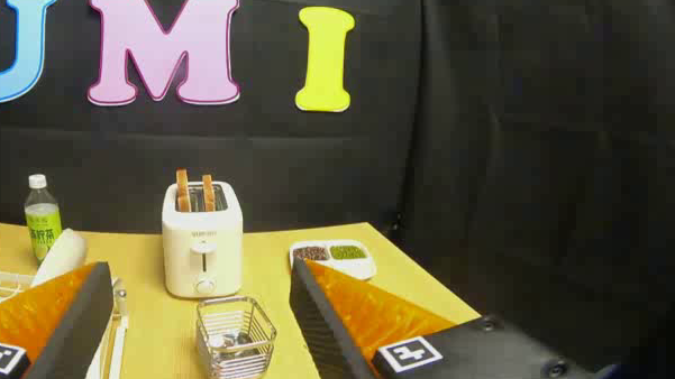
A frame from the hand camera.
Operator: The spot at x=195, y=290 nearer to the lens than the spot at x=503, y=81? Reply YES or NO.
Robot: YES.
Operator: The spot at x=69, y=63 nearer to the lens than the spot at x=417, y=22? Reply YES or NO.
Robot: YES.
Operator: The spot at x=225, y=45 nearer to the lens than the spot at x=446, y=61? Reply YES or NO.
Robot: YES.
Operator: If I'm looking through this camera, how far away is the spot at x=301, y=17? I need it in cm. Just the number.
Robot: 80.5
